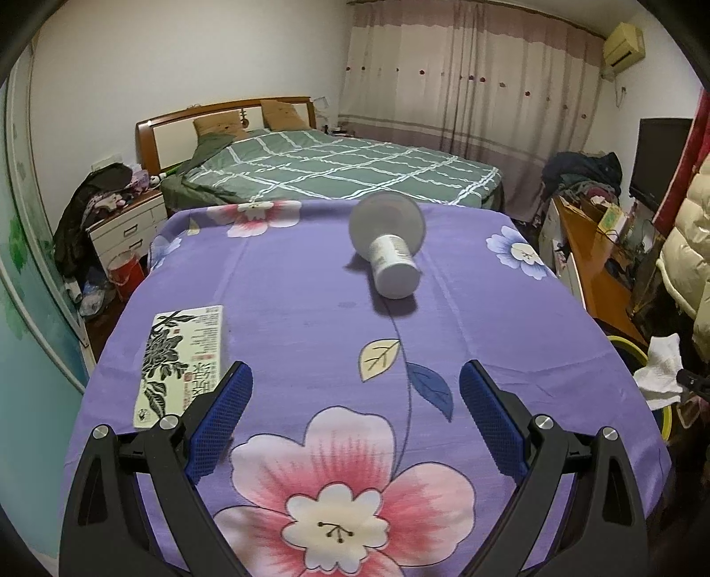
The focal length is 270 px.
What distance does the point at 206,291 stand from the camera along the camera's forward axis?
288mm

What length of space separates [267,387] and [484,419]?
0.550 ft

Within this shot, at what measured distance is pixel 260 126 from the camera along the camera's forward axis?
2109mm

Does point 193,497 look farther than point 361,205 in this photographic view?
No

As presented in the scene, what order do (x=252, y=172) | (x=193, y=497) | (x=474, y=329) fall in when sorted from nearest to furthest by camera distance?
(x=193, y=497), (x=474, y=329), (x=252, y=172)

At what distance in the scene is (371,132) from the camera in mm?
2938

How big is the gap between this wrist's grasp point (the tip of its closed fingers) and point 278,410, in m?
0.095

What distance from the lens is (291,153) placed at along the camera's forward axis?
177.6 centimetres

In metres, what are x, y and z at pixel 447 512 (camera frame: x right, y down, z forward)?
(0.062, 0.143, 0.127)

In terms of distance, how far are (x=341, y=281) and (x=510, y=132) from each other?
9.609 feet

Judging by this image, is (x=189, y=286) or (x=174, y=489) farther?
(x=189, y=286)

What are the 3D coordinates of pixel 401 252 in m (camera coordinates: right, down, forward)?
(0.052, -0.042, 0.280)

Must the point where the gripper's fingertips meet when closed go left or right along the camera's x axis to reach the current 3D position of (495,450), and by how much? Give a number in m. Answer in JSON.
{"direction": "right", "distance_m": 0.048}

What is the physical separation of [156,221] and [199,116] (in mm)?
972

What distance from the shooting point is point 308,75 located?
2299mm

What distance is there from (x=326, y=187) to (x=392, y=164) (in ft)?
2.143

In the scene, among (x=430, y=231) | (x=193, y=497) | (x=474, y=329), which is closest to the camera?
(x=193, y=497)

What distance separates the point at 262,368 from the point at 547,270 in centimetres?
42.1

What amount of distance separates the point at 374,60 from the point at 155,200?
2.849 metres

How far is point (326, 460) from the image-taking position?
158 mm

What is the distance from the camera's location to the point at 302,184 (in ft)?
3.705

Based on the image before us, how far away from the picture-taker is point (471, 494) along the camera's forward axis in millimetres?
135

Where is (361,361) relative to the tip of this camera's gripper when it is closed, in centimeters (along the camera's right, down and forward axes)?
(0.8, 2.3, 9.8)

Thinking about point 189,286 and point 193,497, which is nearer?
point 193,497

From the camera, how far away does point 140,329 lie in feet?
0.768

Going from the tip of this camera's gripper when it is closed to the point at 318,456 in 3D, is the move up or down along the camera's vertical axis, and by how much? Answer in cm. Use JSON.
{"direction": "down", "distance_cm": 7.6}

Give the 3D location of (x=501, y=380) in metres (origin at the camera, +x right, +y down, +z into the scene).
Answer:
(0.134, 0.079, 0.210)
